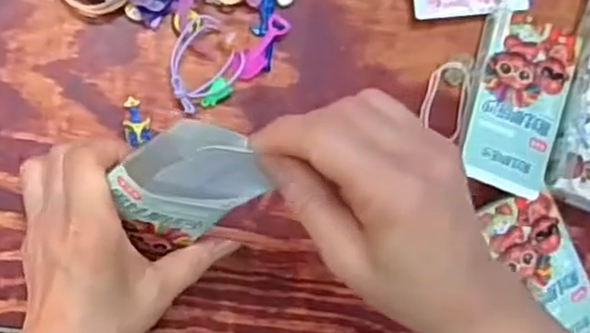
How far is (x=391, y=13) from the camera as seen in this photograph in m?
0.520

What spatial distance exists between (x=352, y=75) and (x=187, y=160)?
0.193m

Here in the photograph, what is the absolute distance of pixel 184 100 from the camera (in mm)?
469

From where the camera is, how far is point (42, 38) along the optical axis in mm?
461

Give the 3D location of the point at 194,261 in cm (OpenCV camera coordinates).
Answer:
(-5.6, 5.3, 39.1)

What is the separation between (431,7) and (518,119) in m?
0.098

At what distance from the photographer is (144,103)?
0.470m

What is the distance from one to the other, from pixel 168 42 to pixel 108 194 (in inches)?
6.22

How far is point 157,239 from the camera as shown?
0.390 metres

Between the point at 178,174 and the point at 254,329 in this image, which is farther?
the point at 254,329

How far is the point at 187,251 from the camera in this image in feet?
1.276

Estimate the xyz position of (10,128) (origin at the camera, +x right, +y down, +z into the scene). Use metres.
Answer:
(-0.181, -0.024, 0.449)

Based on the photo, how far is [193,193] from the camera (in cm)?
36.5

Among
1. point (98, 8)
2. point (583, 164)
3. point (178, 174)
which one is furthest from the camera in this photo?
point (583, 164)

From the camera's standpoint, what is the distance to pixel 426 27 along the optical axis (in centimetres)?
52.4

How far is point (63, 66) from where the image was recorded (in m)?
0.463

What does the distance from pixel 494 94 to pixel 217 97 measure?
0.619 feet

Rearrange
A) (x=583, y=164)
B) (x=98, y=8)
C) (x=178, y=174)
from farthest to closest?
(x=583, y=164), (x=98, y=8), (x=178, y=174)

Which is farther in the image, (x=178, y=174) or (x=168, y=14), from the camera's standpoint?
(x=168, y=14)

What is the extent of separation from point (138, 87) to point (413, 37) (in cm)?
19.6

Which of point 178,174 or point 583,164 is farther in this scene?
point 583,164

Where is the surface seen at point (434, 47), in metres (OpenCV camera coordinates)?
(0.097, -0.083, 0.523)

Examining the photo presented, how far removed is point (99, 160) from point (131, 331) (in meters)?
0.091
